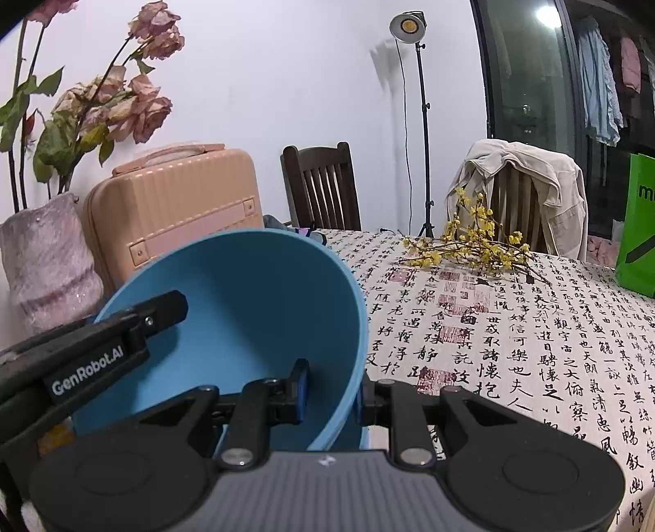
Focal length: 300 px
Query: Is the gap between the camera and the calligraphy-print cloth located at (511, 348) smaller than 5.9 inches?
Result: no
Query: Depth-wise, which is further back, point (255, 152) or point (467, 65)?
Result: point (467, 65)
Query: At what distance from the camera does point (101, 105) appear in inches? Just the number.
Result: 9.8
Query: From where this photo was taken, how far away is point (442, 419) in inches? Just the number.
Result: 3.2
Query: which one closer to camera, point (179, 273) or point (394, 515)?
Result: point (394, 515)
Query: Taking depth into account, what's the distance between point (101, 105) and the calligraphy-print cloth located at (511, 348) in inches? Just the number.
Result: 23.8
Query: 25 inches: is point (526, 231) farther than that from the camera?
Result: yes
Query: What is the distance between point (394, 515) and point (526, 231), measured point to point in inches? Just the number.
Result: 53.6
